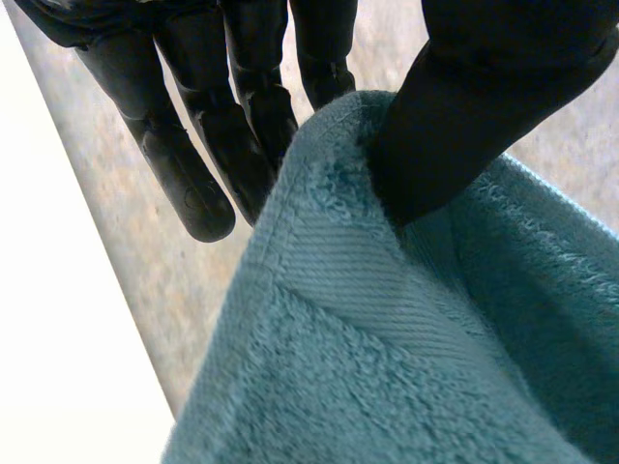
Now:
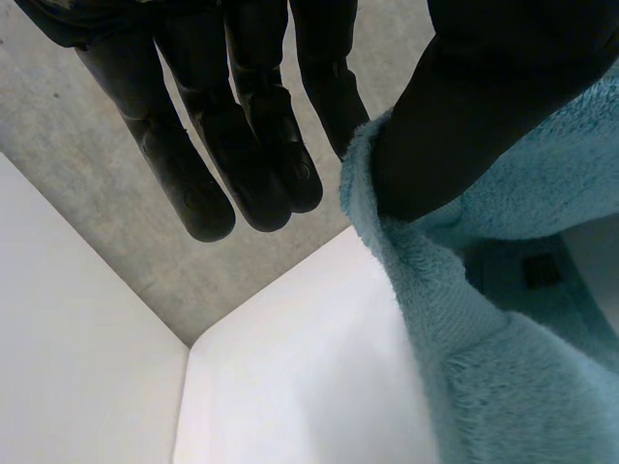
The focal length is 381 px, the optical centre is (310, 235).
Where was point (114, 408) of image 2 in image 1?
out of view
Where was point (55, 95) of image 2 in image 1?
[182, 254]
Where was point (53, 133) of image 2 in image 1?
[169, 285]
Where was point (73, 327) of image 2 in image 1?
out of view
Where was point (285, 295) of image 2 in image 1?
out of view
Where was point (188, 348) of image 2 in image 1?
out of view
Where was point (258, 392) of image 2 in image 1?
out of view
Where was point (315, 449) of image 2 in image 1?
out of view
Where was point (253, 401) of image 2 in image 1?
out of view
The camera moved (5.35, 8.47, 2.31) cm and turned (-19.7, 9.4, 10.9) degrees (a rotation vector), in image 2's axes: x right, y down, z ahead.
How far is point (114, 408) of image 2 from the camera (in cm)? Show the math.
Same point in image 1: out of view, so can't triangulate
Estimated depth ~ 45.1 cm
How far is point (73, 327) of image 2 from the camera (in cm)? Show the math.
Same point in image 1: out of view, so can't triangulate
Estimated depth ~ 48.3 cm
